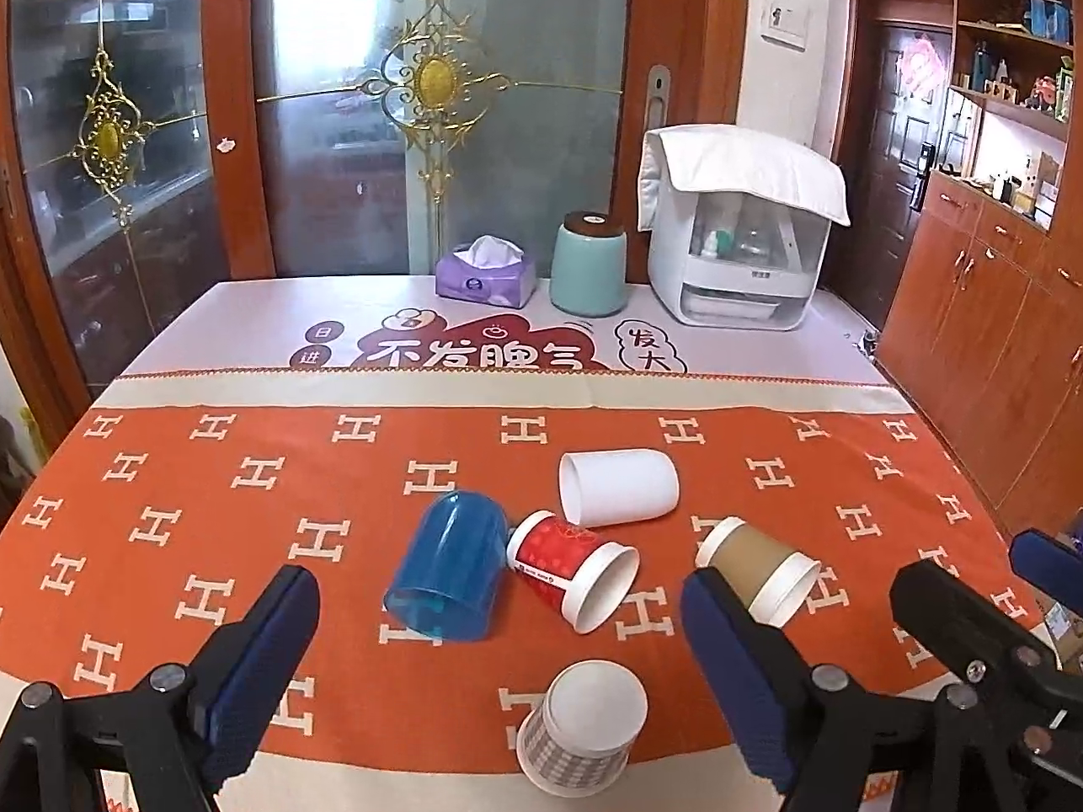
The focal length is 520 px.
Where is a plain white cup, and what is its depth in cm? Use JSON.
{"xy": [606, 485], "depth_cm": 42.3}
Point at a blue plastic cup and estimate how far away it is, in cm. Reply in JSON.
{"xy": [442, 592], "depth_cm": 32.7}
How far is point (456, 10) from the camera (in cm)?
63.1
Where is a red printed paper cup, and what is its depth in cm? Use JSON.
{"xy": [583, 573], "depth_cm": 33.9}
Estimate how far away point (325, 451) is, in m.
0.519
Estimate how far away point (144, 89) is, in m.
0.667
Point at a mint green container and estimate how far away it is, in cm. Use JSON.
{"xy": [588, 284], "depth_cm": 74.5}
